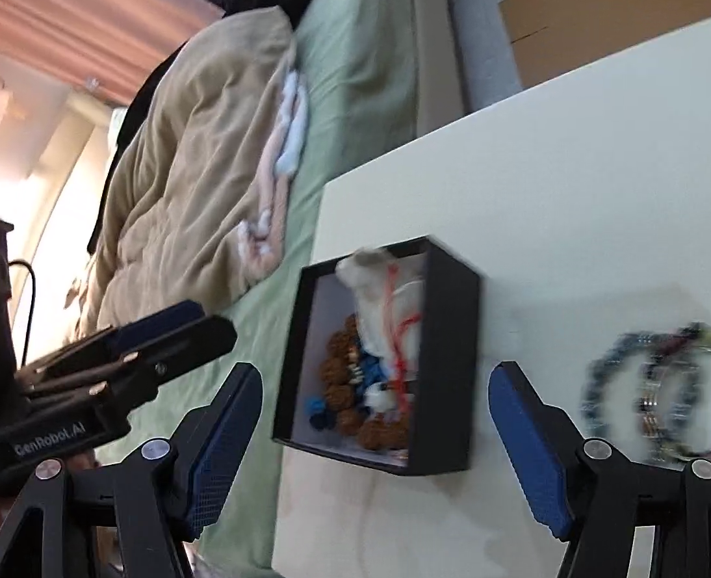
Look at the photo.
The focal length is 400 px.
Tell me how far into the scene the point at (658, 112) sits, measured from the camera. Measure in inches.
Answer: Roughly 6.6 inches from the viewpoint.
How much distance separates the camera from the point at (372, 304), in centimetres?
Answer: Its depth is about 24.0 centimetres.
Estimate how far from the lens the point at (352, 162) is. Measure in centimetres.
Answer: Somewhere near 47.5 centimetres.
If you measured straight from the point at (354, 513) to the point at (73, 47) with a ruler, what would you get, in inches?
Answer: Estimated: 99.4 inches.
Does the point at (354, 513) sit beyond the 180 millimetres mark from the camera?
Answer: Yes.
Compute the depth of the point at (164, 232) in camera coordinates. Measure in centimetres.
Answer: Somewhere near 58.8 centimetres.
